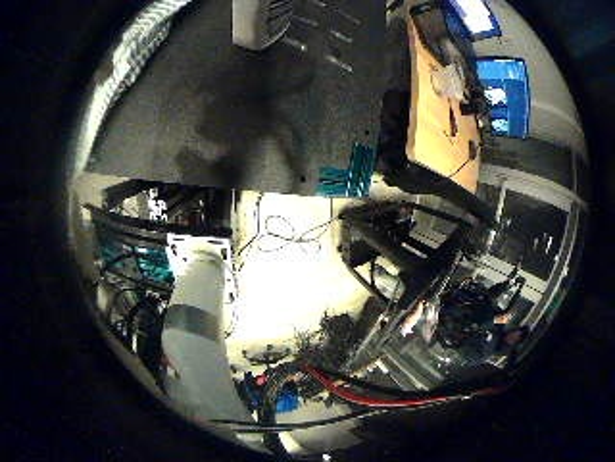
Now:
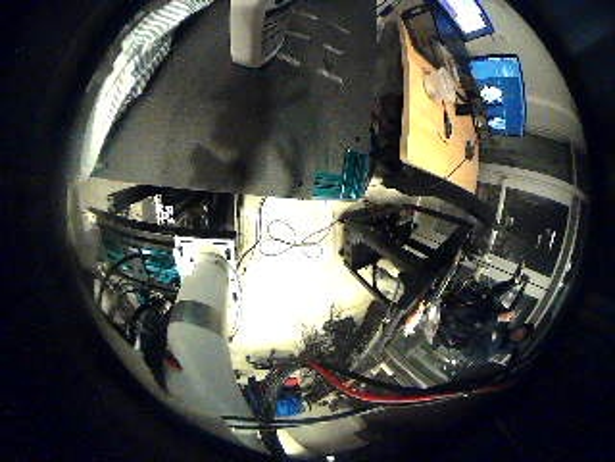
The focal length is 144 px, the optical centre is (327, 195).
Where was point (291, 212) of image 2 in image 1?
[289, 208]
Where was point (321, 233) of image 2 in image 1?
[320, 230]
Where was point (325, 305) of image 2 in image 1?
[322, 302]
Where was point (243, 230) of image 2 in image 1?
[240, 225]
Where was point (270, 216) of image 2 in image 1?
[268, 211]
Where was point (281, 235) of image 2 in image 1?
[279, 231]
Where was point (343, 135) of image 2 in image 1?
[350, 128]
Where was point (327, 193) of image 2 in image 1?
[332, 189]
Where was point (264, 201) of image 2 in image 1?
[262, 195]
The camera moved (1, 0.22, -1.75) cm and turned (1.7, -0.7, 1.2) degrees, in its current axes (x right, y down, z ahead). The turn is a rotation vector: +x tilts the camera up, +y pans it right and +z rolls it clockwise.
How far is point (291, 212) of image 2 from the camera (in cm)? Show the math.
Match in image 1: (289, 208)
Lens distortion: small
Without the rotation = (289, 208) rotated by (-1.7, 0.7, -1.2) degrees = (291, 213)
Parallax in y = 213 - 212 = 1 px, too small to triangulate
Depth ~ 110.9 cm
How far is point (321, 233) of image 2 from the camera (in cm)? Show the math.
Match in image 1: (320, 230)
Lens distortion: small
Without the rotation = (320, 230) rotated by (-1.7, 0.7, -1.2) degrees = (322, 235)
Parallax in y = 235 - 233 = 2 px, too small to triangulate
Depth ~ 127.6 cm
